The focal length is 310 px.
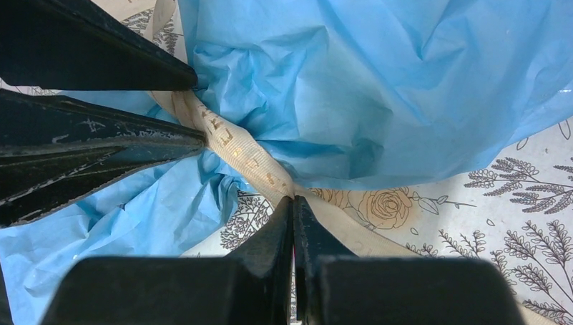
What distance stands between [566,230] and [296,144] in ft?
0.45

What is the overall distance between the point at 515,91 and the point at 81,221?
0.677 feet

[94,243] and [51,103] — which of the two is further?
[94,243]

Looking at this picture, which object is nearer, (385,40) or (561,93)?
(385,40)

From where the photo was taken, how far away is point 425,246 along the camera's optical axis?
16.3 centimetres

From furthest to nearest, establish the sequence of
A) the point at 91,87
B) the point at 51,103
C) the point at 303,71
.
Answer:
1. the point at 91,87
2. the point at 303,71
3. the point at 51,103

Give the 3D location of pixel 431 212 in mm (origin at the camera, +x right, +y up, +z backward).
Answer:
(78, -27, -163)

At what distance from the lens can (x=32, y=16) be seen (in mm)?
103

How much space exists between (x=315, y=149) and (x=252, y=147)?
2.7 cm

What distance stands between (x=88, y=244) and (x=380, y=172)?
0.15m

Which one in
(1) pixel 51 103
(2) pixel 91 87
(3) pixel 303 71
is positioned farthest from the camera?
(2) pixel 91 87

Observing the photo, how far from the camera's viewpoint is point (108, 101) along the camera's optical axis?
0.16 meters

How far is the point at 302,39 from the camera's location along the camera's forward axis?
0.362 ft

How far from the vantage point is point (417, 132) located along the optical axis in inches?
4.48

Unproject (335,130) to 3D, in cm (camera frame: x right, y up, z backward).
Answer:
(1.9, 1.2, -11.9)

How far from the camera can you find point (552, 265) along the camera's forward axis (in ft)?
0.47

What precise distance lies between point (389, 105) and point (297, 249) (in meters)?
0.06

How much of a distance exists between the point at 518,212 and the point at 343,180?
0.314 ft

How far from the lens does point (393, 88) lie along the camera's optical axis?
10.8 centimetres

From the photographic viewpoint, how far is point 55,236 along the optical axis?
0.16m

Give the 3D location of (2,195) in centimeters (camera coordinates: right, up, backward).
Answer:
(-9.3, -1.1, -10.3)

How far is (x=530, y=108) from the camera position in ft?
0.46
